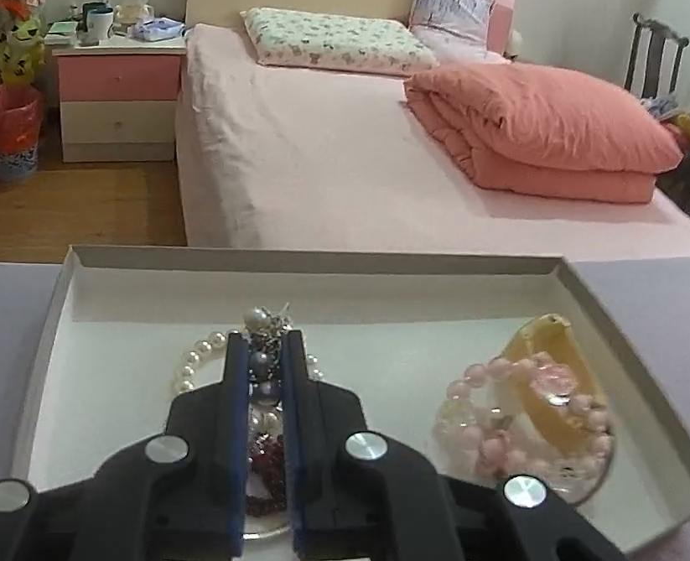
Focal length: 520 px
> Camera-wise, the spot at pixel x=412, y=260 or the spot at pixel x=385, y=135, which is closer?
The spot at pixel x=412, y=260
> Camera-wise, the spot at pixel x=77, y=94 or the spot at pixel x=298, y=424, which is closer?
The spot at pixel x=298, y=424
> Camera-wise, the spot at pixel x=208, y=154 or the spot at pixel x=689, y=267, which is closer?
The spot at pixel x=689, y=267
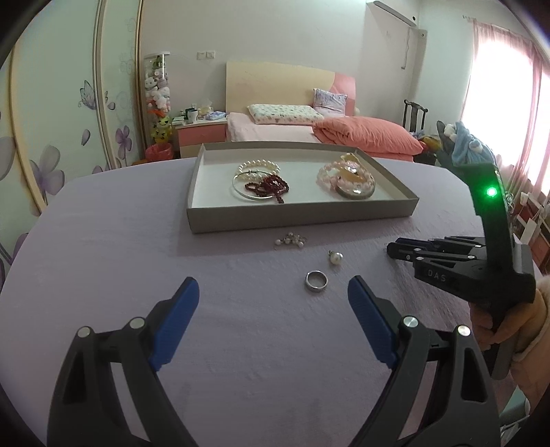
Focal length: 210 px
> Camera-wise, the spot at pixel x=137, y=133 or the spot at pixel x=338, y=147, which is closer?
The spot at pixel x=338, y=147
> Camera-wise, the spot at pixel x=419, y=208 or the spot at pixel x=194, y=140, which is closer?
The spot at pixel x=419, y=208
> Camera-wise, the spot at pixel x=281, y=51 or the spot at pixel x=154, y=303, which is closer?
The spot at pixel x=154, y=303
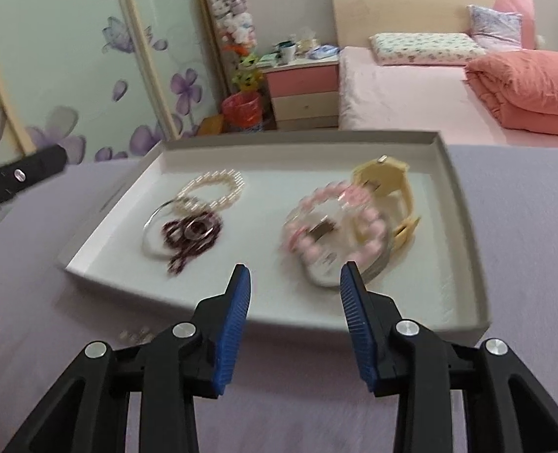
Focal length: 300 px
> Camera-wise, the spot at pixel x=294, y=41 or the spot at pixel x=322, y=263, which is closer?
The spot at pixel x=322, y=263
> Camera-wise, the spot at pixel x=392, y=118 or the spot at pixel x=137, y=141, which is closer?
The spot at pixel x=392, y=118
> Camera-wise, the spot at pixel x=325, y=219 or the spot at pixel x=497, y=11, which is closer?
The spot at pixel x=325, y=219
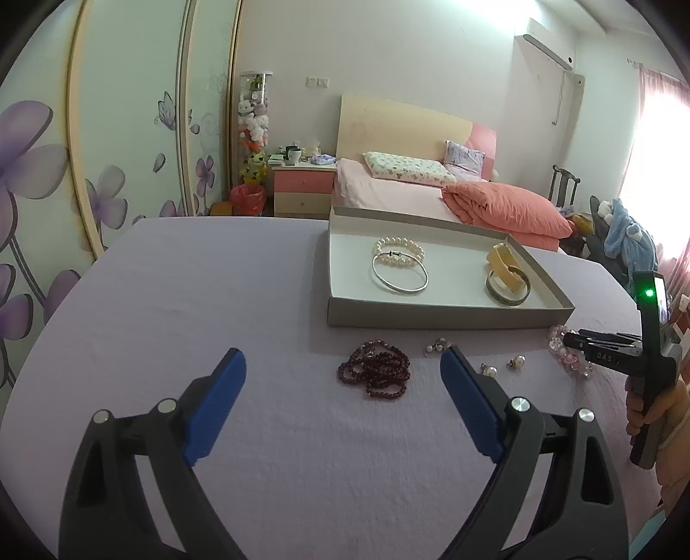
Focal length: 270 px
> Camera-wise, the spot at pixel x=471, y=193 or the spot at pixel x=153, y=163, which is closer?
The spot at pixel x=153, y=163
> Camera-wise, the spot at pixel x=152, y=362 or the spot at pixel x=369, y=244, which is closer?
The spot at pixel x=152, y=362
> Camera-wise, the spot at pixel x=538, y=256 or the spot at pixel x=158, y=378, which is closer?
The spot at pixel x=158, y=378
